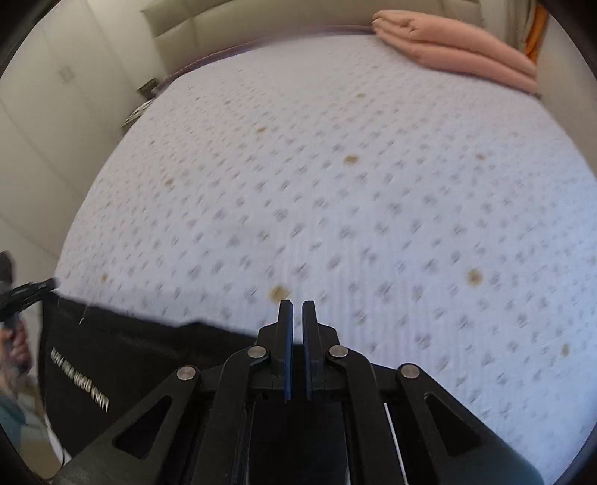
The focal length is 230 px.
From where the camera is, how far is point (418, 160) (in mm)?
267

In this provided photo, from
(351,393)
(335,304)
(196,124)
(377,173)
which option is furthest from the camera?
(196,124)

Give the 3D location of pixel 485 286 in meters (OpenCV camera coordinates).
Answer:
(0.197, 0.040, 0.173)

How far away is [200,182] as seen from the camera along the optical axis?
328 mm

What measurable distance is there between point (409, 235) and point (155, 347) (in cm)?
29.7

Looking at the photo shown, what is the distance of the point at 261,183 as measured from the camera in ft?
0.974

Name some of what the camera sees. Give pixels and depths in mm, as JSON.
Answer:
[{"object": "bed", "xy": [429, 118], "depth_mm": 312}, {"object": "garment", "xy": [123, 366], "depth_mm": 189}]

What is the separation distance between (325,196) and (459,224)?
0.166m

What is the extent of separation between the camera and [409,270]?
0.665ft

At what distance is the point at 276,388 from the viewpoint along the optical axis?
0.206ft

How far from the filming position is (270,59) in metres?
0.656

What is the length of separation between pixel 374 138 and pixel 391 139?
2.7cm

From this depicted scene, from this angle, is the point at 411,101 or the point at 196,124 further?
the point at 196,124

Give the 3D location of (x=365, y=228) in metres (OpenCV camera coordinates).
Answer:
(0.074, -0.020, 0.234)

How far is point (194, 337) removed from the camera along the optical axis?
0.192 meters

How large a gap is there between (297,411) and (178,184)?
36.8 cm

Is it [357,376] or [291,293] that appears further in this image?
[291,293]

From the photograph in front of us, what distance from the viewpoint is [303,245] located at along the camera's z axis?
0.239 m
